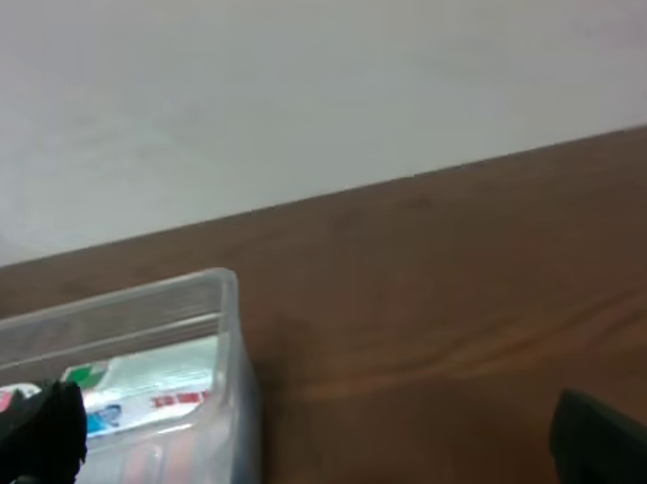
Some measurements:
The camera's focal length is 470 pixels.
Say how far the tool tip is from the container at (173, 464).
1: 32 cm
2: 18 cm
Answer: 2
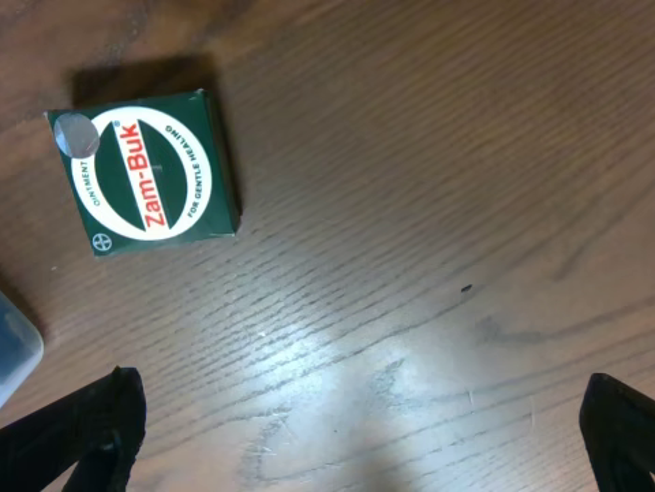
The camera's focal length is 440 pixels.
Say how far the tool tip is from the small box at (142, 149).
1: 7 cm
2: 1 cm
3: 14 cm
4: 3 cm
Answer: 3
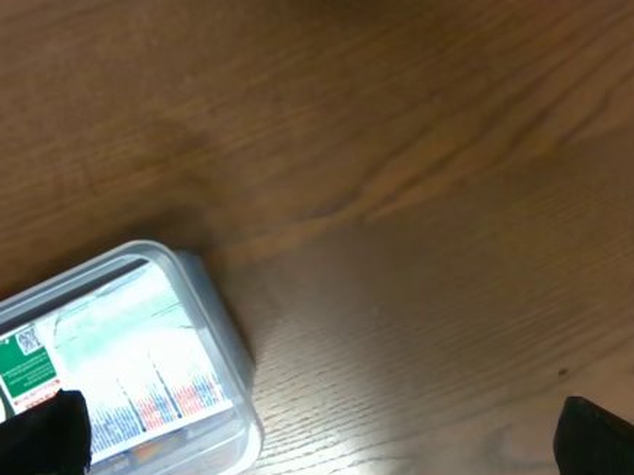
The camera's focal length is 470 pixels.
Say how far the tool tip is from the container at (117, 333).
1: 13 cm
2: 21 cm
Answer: 2
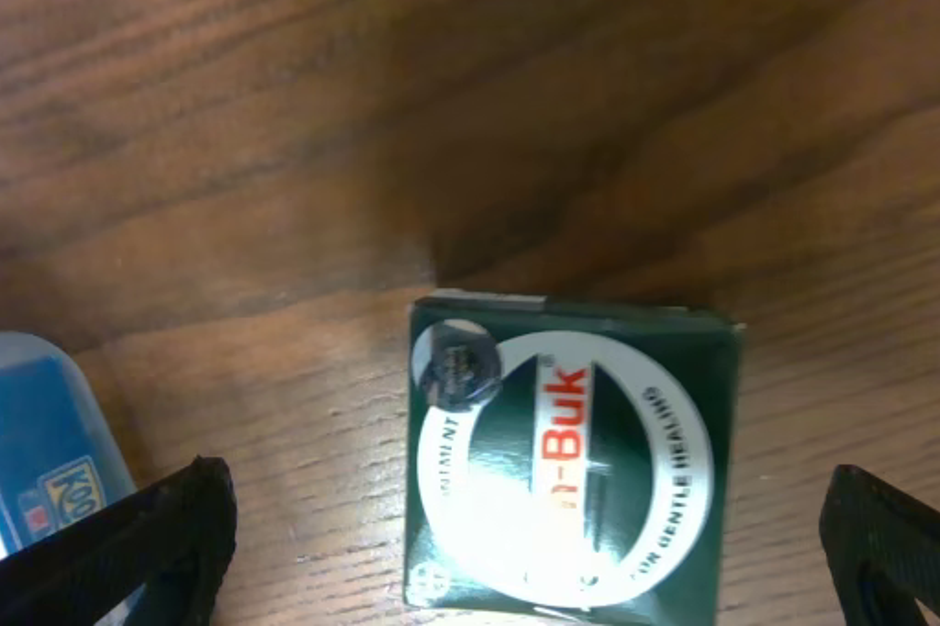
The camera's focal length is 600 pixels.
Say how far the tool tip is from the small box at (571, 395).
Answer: 2 cm
